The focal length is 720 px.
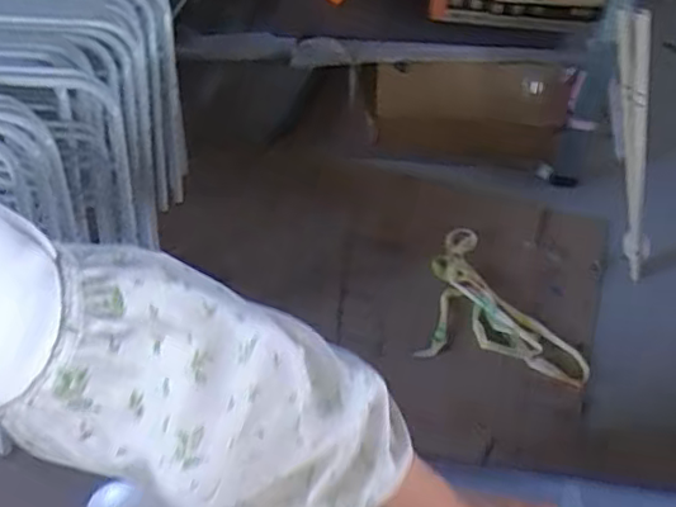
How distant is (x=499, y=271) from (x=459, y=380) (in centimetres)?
45.7

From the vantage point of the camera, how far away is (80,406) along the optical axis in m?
0.299

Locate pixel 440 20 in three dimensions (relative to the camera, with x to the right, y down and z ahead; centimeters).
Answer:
(26.8, -60.6, 186.3)

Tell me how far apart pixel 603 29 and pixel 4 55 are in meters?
1.253

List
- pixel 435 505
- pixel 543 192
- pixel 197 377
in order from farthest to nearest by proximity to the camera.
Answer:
pixel 543 192 > pixel 435 505 > pixel 197 377

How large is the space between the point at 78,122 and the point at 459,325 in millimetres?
844

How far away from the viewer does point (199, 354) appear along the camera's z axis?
33.8cm

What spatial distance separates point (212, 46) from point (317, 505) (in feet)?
7.876

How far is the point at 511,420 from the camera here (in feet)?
4.019

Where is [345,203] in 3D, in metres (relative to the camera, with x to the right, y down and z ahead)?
(0.020, -0.128, 1.839)

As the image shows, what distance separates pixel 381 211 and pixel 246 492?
1406mm

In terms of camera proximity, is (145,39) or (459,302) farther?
(145,39)

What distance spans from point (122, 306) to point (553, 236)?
1.449m

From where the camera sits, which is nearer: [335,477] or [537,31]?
[335,477]

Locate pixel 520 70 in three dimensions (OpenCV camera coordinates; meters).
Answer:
(0.458, -0.459, 1.789)

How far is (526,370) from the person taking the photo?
138.9 centimetres

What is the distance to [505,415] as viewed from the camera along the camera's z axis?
1.230 m

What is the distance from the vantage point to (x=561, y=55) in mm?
1773

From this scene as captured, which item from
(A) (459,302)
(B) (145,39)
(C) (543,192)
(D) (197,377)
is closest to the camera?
(D) (197,377)

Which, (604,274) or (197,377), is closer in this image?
(197,377)

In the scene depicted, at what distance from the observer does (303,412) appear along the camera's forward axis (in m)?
0.374

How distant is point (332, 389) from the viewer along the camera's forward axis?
0.391 metres

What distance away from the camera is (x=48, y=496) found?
4.059ft
